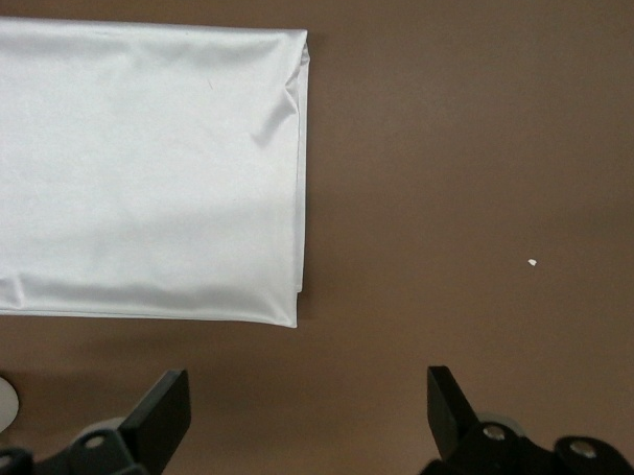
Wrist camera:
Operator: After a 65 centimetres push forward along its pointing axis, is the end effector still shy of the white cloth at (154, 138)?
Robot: no
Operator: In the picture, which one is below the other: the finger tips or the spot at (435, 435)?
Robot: The spot at (435, 435) appears below the finger tips in the picture.
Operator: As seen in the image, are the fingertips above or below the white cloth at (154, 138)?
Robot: In the image, the fingertips are below the white cloth at (154, 138).
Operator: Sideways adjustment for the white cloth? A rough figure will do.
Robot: The lateral shift required before the jaws line up with the white cloth is 20 centimetres to the left.
